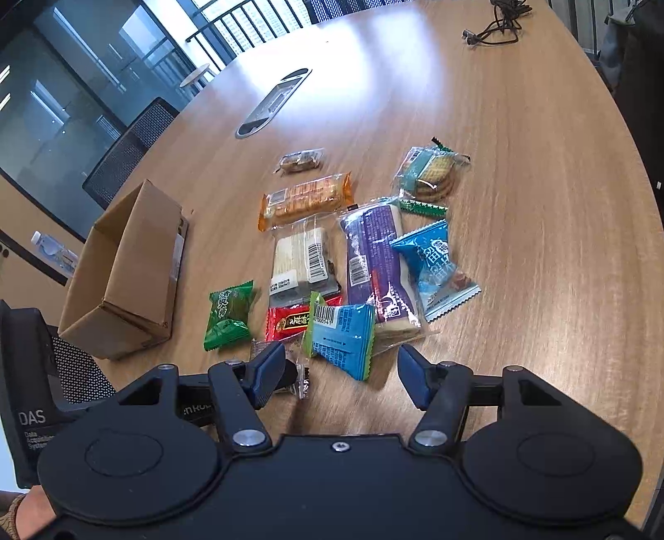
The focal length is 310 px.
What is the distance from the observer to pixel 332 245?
10.83 inches

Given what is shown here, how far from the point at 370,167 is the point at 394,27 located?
53.5 cm

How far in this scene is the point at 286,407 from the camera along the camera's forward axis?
228 millimetres

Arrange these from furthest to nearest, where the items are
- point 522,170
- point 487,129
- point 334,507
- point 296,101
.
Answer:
point 296,101
point 487,129
point 522,170
point 334,507

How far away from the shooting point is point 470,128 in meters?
0.30

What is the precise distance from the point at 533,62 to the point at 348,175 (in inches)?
14.15

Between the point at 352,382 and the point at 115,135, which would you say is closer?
the point at 352,382

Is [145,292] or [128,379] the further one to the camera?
[128,379]

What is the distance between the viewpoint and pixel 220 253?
0.36 metres

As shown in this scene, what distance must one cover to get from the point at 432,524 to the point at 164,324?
13.88 inches

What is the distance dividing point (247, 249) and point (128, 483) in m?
0.32

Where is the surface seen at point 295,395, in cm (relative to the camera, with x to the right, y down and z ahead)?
(-3.5, 9.4, 22.9)

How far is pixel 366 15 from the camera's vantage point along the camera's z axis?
699 mm

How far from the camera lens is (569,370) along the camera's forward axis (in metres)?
0.16

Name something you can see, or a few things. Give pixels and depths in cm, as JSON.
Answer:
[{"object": "blue-green packet", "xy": [340, 332], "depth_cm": 19.8}]

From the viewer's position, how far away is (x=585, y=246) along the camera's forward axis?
19.0cm

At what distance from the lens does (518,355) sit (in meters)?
0.18

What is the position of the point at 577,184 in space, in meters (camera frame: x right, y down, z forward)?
(0.219, -0.084, 0.215)
